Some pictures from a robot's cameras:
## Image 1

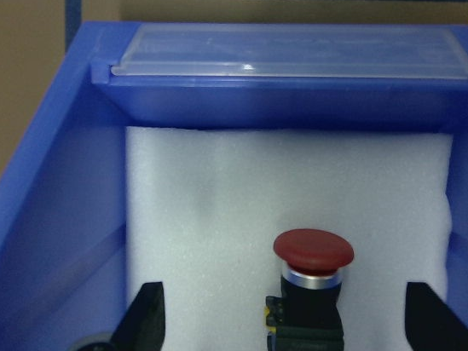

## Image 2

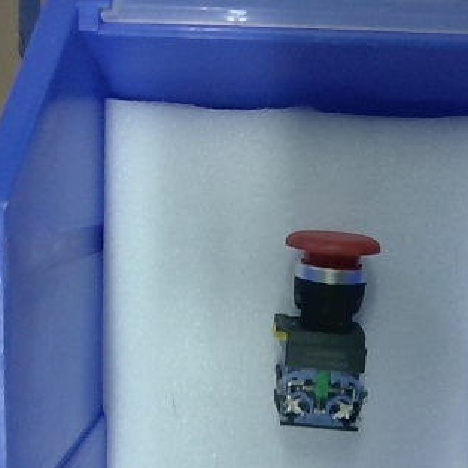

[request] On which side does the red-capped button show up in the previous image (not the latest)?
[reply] Right.
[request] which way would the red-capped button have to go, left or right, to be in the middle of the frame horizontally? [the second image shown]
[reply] Left.
